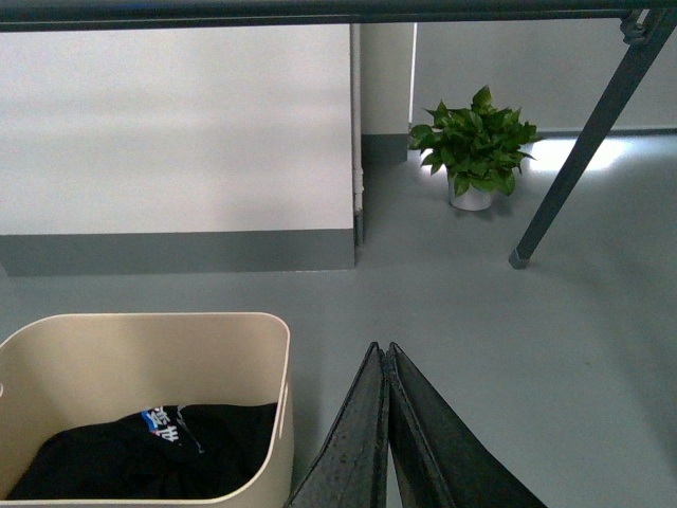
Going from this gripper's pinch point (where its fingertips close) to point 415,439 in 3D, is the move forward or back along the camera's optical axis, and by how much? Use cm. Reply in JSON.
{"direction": "back", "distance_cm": 2.9}

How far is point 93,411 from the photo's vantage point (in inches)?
24.44

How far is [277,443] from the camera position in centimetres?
41.1

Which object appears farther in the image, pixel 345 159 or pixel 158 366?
pixel 345 159

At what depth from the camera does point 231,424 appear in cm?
57.7

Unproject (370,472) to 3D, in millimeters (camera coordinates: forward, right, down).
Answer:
(62, 5, 32)

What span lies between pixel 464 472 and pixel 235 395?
620mm

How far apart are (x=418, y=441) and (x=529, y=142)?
1.383 m

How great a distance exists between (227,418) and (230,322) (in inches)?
5.51

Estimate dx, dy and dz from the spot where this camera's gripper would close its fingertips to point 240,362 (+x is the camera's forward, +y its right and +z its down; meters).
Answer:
(0.499, -0.148, 0.125)

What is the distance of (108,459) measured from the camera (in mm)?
546

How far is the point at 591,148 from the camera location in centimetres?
74.6

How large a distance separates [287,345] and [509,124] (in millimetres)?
1079

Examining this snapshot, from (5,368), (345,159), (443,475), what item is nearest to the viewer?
(443,475)

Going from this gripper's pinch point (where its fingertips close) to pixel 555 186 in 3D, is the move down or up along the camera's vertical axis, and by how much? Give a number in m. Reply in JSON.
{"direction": "up", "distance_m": 0.170}

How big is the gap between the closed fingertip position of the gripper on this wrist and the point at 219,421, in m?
0.555

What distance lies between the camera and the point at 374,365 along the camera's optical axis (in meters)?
0.088

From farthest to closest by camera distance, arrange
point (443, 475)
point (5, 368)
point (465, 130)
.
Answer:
point (465, 130)
point (5, 368)
point (443, 475)

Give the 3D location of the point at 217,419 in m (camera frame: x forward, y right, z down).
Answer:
(0.587, -0.170, 0.225)

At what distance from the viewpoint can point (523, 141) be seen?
126.9 centimetres

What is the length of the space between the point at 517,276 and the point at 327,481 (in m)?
1.077

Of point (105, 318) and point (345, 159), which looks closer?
point (105, 318)

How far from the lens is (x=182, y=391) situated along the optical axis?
62.7 cm

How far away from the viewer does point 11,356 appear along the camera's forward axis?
1.678 feet

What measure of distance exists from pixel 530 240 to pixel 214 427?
2.601 feet

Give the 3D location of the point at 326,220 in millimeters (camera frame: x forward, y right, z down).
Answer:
(1009, -30, -92)

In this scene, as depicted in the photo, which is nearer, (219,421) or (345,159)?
(219,421)
